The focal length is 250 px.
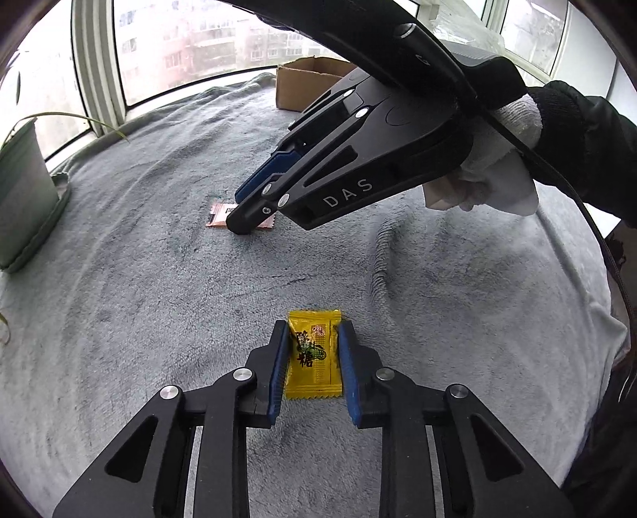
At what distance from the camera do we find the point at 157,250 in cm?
14.3

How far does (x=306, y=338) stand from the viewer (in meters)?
0.119

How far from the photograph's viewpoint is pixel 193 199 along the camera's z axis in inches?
6.77

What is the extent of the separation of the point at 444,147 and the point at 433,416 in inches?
3.45

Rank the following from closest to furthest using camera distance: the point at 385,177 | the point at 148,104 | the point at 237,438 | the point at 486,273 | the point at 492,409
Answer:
the point at 237,438, the point at 385,177, the point at 492,409, the point at 486,273, the point at 148,104

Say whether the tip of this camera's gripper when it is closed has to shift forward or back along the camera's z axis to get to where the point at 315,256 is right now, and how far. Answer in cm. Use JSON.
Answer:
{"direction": "forward", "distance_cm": 2.3}

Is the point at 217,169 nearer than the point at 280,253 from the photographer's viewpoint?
No

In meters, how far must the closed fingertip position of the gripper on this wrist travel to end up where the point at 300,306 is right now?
0.014

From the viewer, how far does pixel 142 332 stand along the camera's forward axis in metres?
0.112

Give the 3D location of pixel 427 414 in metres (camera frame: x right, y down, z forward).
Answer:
(0.037, 0.049, 0.063)

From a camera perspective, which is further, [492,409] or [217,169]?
[217,169]

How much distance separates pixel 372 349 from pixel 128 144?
0.350 m

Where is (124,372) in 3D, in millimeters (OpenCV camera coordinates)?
(-106, 60, 97)

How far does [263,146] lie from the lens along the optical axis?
0.723 ft

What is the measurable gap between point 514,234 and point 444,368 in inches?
7.29

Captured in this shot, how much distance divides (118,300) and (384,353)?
16.6 cm

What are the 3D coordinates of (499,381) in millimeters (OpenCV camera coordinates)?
(122, 77, 113)

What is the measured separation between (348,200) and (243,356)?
0.089 metres

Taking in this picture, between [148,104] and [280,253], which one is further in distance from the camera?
[148,104]

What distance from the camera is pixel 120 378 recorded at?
0.094m

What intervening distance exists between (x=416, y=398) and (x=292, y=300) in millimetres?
87

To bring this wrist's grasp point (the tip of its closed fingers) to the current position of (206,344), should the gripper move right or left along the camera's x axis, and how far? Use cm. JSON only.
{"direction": "left", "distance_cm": 5.6}

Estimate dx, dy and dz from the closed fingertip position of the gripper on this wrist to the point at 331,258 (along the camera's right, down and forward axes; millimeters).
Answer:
(12, -39, 24)

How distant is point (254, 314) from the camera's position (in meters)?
0.128

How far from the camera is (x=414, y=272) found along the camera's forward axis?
15.4 cm

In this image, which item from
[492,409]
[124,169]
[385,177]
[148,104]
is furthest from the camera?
[148,104]

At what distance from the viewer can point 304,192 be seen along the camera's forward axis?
0.298ft
